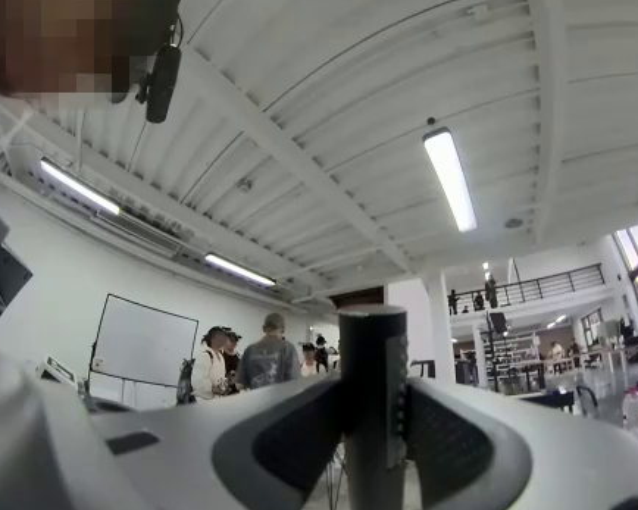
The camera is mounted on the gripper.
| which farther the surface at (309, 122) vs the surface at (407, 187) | The surface at (407, 187) |
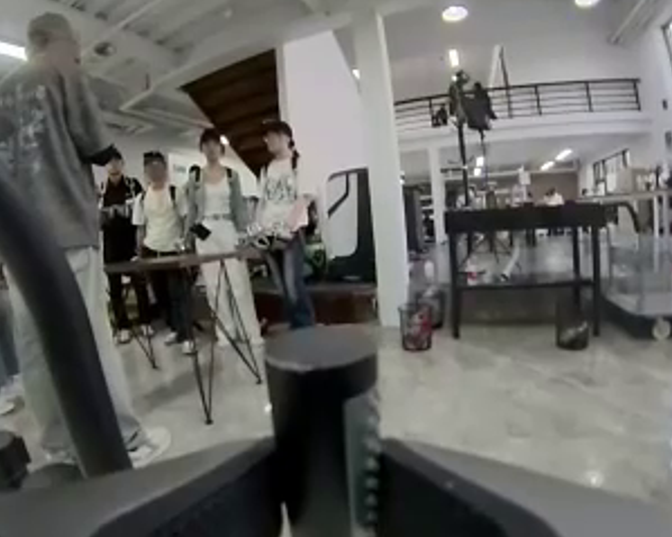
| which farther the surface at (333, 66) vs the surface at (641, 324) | The surface at (333, 66) |
